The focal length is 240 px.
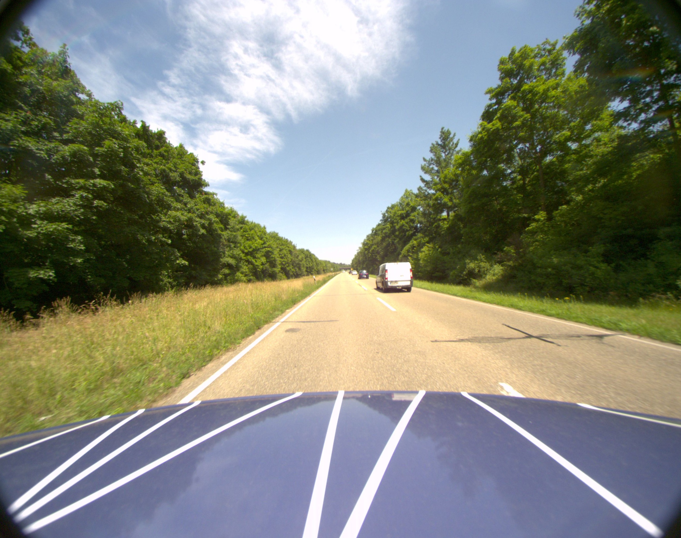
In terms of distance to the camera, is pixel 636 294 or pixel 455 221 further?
pixel 455 221

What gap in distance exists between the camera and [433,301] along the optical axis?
11407 millimetres

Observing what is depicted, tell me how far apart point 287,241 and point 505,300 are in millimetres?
72221

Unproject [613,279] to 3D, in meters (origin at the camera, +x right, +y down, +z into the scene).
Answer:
(10.24, 0.28, 9.01)

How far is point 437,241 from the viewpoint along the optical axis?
31.9 m

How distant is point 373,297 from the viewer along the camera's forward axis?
14.0 m

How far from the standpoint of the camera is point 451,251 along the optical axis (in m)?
23.4

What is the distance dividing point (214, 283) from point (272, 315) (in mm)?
22747

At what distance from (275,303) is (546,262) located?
1293 cm

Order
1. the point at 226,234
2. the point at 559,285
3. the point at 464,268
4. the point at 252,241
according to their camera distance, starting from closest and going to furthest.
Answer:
the point at 559,285
the point at 464,268
the point at 226,234
the point at 252,241

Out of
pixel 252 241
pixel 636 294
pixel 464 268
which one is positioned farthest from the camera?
pixel 252 241

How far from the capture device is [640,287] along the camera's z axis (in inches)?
329

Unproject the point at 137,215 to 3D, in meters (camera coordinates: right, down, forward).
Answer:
(-12.53, -3.41, 14.63)

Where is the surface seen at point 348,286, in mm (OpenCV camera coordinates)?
(657, 1455, 22755)

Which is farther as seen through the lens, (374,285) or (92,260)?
(374,285)

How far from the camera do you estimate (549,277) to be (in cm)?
1220

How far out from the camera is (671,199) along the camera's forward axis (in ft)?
33.5

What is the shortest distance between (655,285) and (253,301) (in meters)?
14.9

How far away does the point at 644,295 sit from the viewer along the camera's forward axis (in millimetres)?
8186

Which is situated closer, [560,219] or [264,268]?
[560,219]

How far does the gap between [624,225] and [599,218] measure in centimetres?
85

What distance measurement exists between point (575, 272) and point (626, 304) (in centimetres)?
272

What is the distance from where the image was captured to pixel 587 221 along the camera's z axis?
473 inches
